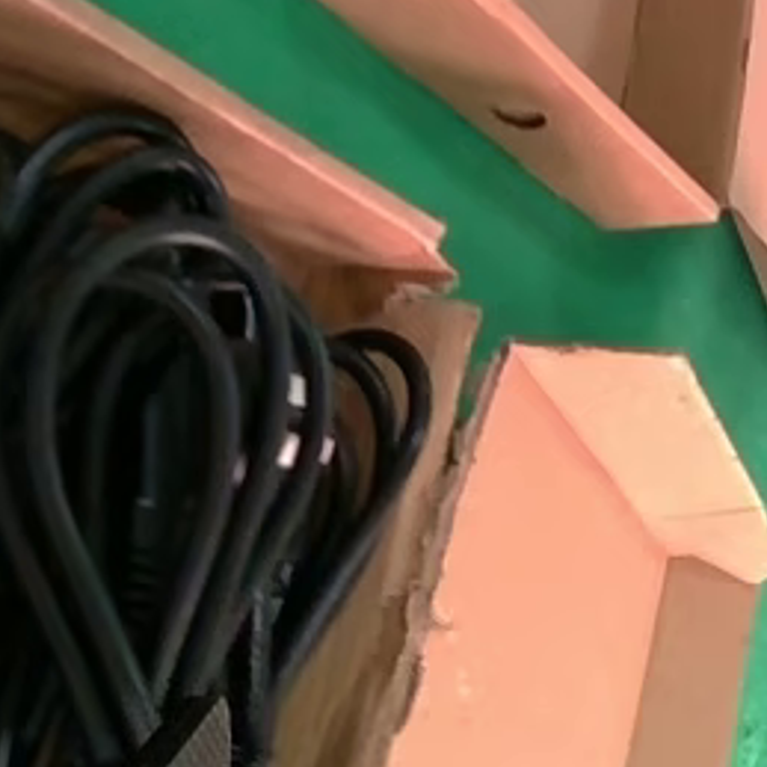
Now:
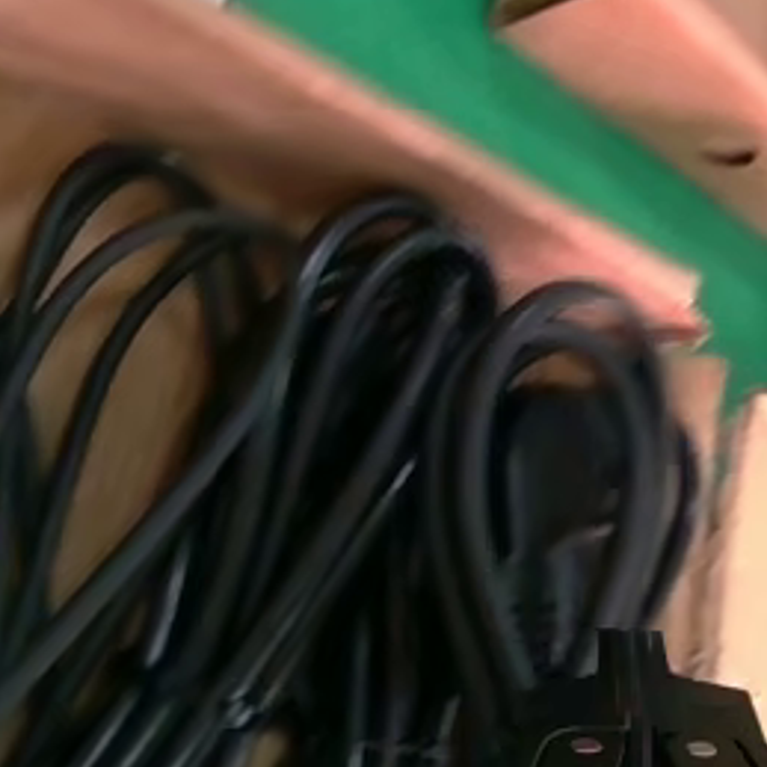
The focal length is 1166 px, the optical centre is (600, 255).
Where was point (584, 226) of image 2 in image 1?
[313, 165]
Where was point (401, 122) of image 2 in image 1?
[126, 43]
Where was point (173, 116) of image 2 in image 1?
out of view
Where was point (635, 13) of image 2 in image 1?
out of view
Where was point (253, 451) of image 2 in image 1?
out of view
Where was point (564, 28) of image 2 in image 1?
out of view
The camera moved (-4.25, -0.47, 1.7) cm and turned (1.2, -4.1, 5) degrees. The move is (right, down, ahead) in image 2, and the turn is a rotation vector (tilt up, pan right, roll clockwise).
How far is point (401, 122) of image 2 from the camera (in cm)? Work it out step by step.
Match in image 1: (126, 43)
Lens distortion: small
Corrected for the turn = (126, 43) rotated by (-1.2, 4.1, -5) degrees = (207, 111)
Parallax in x = 207 − 401 = -194 px
Pixels from centre = 207 − 600 = -393 px
Depth = (focal length × move right − pixels from centre × move ahead) / parallax = (1166 × (-4.25) − (-393) × 1.7) / (-194) = (-4955.5 − (-668.1)) / (-194) = -4287.4 / (-194) = 22.1 cm
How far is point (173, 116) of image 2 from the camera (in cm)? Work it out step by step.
Match in image 1: out of view, so can't triangulate
Estimated depth ≈ 21.8 cm
